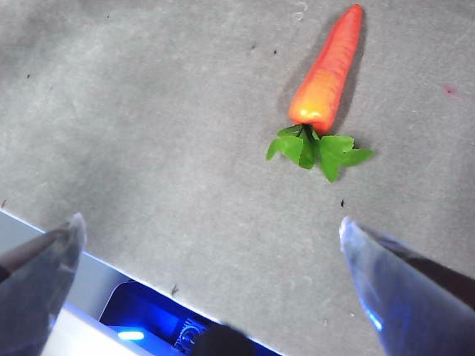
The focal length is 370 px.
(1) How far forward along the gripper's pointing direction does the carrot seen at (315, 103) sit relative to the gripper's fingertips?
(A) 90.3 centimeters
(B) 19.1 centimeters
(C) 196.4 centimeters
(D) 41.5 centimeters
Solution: B
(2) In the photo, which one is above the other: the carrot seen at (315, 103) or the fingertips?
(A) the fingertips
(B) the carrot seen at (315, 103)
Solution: B
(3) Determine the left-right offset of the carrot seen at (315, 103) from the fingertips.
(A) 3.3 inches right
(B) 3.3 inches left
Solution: A
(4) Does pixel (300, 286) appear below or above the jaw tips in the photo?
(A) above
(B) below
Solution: B
